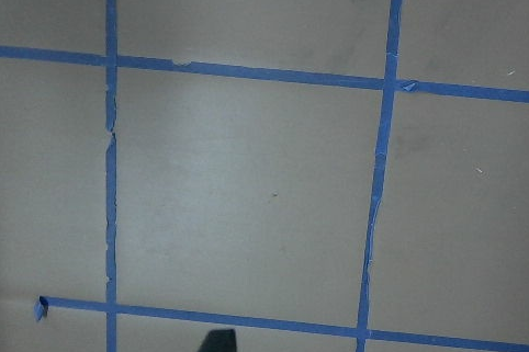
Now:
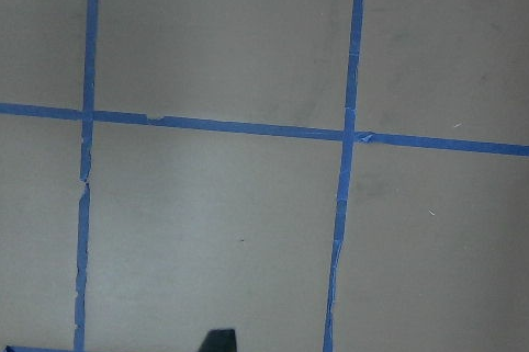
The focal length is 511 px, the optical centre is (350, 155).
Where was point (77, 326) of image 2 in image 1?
[109, 278]
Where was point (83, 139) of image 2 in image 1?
[108, 86]
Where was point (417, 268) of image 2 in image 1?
[461, 227]
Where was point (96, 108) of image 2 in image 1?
[119, 52]
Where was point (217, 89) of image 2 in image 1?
[247, 32]
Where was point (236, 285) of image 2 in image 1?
[269, 241]
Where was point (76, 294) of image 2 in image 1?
[106, 247]
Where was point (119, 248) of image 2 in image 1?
[148, 201]
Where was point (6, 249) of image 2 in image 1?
[34, 200]
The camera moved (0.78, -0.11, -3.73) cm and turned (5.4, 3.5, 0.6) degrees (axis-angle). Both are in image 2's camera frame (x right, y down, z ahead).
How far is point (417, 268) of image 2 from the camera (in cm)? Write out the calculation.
In image 1: (461, 227)
Lens distortion: small
Corrected for the turn = (461, 227) rotated by (-5.4, -3.5, -0.6) degrees = (431, 275)
Parallax in x = 431 - 417 = 14 px
Pixels from centre = 431 - 350 = 81 px
Depth = (focal length * move right - pixels from centre * move ahead) / parallax = (511 * 0.78 - 81 * (-3.73)) / 14 = (398.58 - (-302.13)) / 14 = 700.71 / 14 = 50.1 cm
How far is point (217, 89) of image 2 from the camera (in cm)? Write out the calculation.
In image 1: (247, 32)
Lens distortion: small
Corrected for the turn = (247, 32) rotated by (-5.4, -3.5, -0.6) degrees = (215, 82)
Parallax in y = 82 - 89 = -7 px, too small to triangulate
Depth: about 47.5 cm
